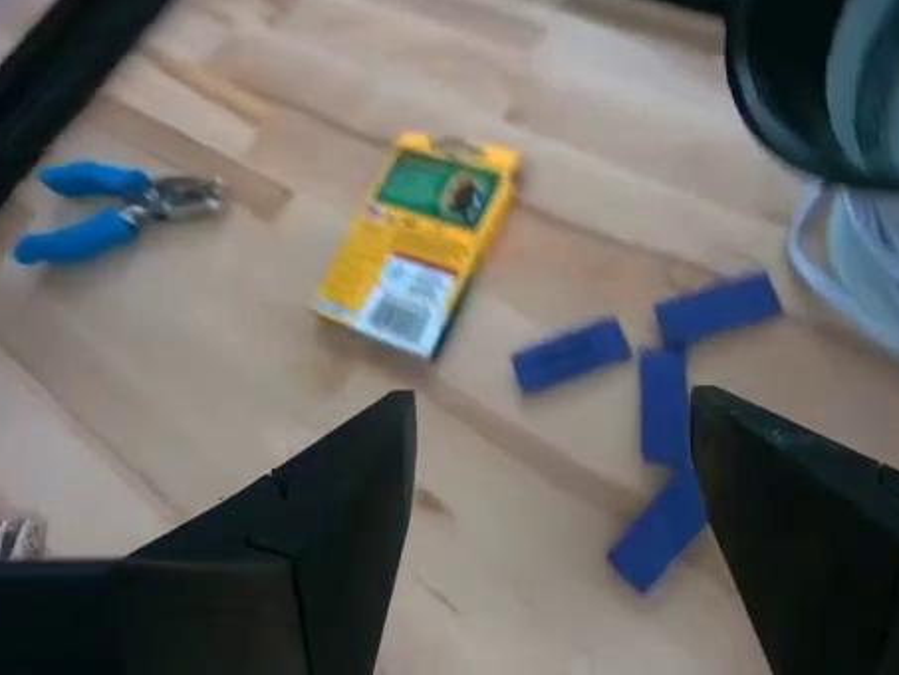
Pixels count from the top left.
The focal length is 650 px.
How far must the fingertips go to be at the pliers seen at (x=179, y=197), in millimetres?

344 mm

